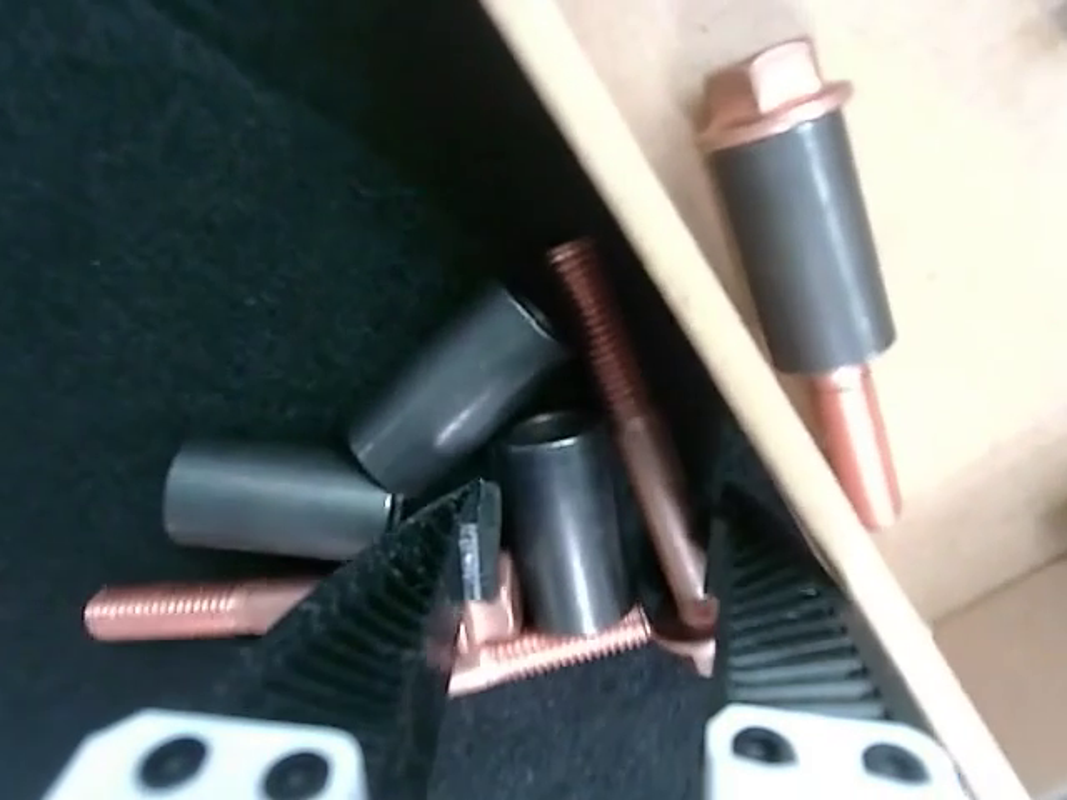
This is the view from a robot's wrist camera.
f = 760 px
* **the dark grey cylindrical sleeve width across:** 2.0 centimetres
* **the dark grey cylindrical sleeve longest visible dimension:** 3.9 centimetres
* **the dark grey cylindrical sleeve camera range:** 12.8 centimetres
